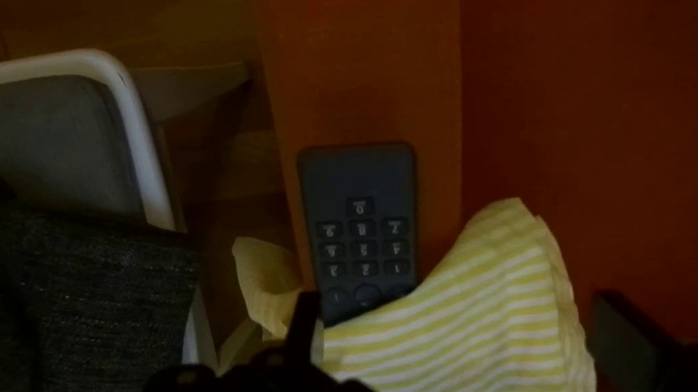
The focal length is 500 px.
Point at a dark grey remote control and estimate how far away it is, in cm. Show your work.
Position in the image: (357, 178)
Endpoints: (309, 238), (414, 222)
Size in pixels = √((414 - 309)² + (238 - 222)²) = 106 px
Real size ≈ 4.4 cm
Distance = focal length × real size / size in pixels = 500 × 4.4 / 106 = 20.8 cm
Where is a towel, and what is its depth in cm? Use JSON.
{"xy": [468, 351], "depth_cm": 24.2}
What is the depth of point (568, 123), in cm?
40.2
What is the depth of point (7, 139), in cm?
42.2
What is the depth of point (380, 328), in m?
0.219
